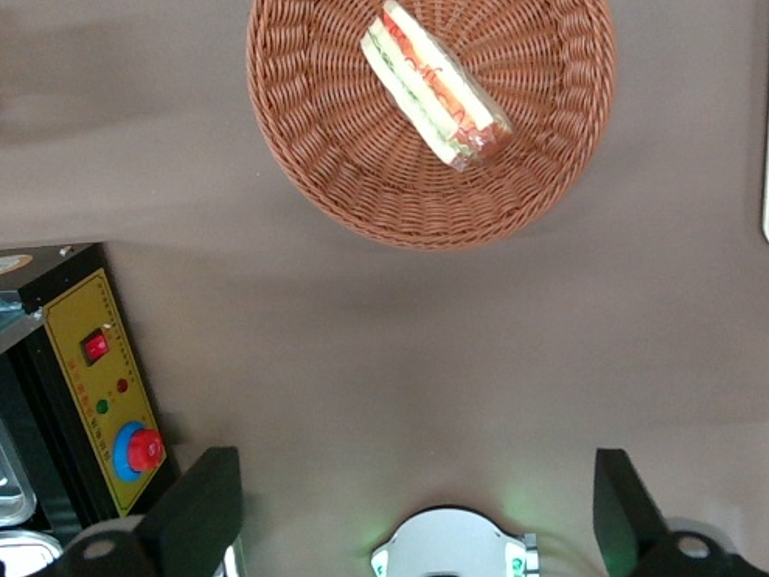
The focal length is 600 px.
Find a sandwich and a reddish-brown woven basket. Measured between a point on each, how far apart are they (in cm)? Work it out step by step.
Sandwich: pixel (434, 87), depth: about 43.8 cm
Reddish-brown woven basket: pixel (325, 148), depth: about 53.4 cm
Difference across the image: about 10.5 cm
Depth difference = 53.4 - 43.8 = 9.6 cm
Total distance = sqrt(difference across the image^2 + depth difference^2) = sqrt(10.5^2 + 9.6^2) = 14.2 cm
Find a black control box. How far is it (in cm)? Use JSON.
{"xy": [83, 381], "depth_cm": 54.3}
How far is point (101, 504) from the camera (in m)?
0.56
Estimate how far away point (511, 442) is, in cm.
67.6
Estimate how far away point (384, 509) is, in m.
0.71
